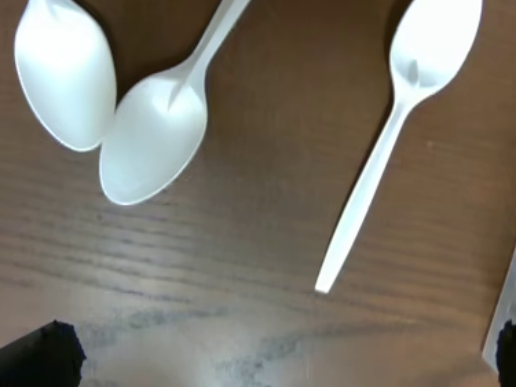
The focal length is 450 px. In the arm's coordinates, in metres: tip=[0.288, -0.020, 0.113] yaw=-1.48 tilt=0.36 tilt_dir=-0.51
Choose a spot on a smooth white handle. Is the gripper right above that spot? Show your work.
Smooth white handle: pixel (358, 203)
Where the gripper would land: (228, 218)
Offset right in the image ≈ 0.066 m
Offset up in the image ≈ 0.006 m
Image right, in the arm's axes = (cos(yaw), sin(yaw)) = (cos(-1.48), sin(-1.48)) = (0.091, -0.996)
Image up, in the arm's axes = (-sin(yaw), cos(yaw)) = (0.996, 0.091)
Move = offset right × image right + offset up × image up = 0.066 × (0.091, -0.996) + 0.006 × (0.996, 0.091) = (0.012, -0.065) m
Target = tip + move = (0.288, -0.020) + (0.012, -0.065) = (0.300, -0.085) m
Length of the move = √(0.012² + (-0.065)²) = 0.066 m
Lined up (within 0.02 m)? 0.066 ≥ 0.02, so no
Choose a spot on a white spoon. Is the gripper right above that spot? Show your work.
White spoon: pixel (435, 36)
Where the gripper would land: (228, 218)
Offset right in the image ≈ 0.098 m
Offset up in the image ≈ 0.086 m
Image right, in the arm's axes = (cos(yaw), sin(yaw)) = (cos(-1.48), sin(-1.48)) = (0.091, -0.996)
Image up, in the arm's axes = (-sin(yaw), cos(yaw)) = (0.996, 0.091)
Move = offset right × image right + offset up × image up = 0.098 × (0.091, -0.996) + 0.086 × (0.996, 0.091) = (0.095, -0.090) m
Target = tip + move = (0.288, -0.020) + (0.095, -0.090) = (0.383, -0.110) m
Length of the move = √(0.095² + (-0.090)²) = 0.131 m
Lined up (within 0.02 m)? 0.131 ≥ 0.02, so no
